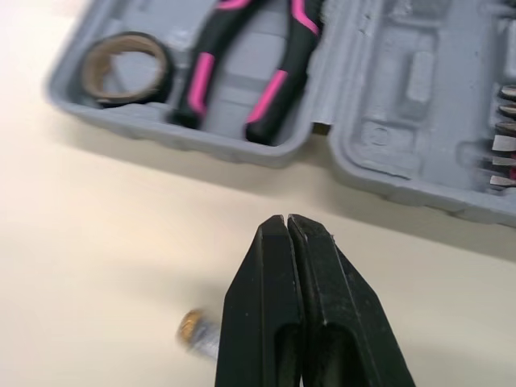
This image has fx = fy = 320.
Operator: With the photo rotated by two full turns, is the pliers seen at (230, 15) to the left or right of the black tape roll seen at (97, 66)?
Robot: Right
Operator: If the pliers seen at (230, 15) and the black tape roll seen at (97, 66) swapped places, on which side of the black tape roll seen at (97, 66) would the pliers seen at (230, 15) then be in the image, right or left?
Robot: Left
